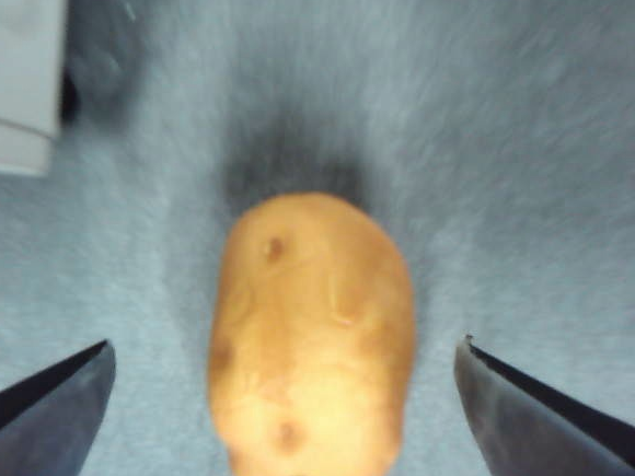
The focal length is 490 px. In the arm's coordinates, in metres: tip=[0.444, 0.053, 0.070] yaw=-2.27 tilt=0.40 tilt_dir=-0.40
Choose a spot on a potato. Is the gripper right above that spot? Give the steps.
Potato: at (312, 346)
Where the gripper would land: (292, 353)
Gap right in the picture ~ 0.006 m
Gap up in the picture ~ 0.004 m
Picture right, in the arm's axes = (cos(yaw), sin(yaw)) = (cos(-2.27), sin(-2.27)) = (-0.644, -0.765)
Picture up, in the arm's axes = (-sin(yaw), cos(yaw)) = (0.765, -0.644)
Move = gap right * picture right + gap up * picture up = 0.006 * (-0.644, -0.765) + 0.004 * (0.765, -0.644) = (-0.001, -0.007) m
New position = tip + move = (0.444, 0.053) + (-0.001, -0.007) = (0.443, 0.046) m
Distance to move = sqrt((-0.001)**2 + (-0.007)**2) = 0.007 m
Lined up (within 0.02 m)? 0.007 < 0.02, so yes
